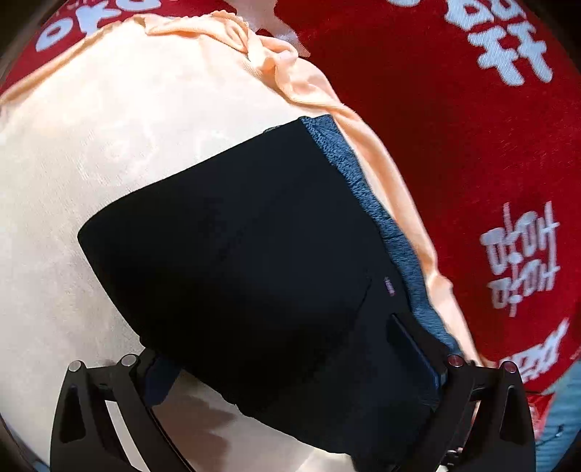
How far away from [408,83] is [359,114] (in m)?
0.077

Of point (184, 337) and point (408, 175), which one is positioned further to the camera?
point (408, 175)

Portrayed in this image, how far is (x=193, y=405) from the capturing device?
0.097 meters

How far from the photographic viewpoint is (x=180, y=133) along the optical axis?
12.9 centimetres

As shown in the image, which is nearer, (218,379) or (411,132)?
(218,379)

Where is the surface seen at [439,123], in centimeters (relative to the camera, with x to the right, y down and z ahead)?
(16.8, -14.1, 18.2)

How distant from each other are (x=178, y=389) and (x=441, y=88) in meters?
0.341

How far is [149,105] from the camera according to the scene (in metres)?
0.119

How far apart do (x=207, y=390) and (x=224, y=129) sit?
17.7 cm

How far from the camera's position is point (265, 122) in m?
0.165

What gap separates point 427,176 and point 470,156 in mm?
68

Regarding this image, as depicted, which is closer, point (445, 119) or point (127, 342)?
point (127, 342)

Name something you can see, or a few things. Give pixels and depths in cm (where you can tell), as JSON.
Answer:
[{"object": "red blanket", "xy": [454, 163], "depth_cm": 20.3}, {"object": "black pants", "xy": [236, 254]}, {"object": "pale peach cloth", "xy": [91, 145]}]

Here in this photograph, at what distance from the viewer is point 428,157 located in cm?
22.0

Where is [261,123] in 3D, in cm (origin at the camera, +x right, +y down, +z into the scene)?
(-2.4, -10.2, 16.3)

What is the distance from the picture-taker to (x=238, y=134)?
150mm

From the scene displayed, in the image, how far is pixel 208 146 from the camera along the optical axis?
13.6cm

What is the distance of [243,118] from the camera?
157 mm
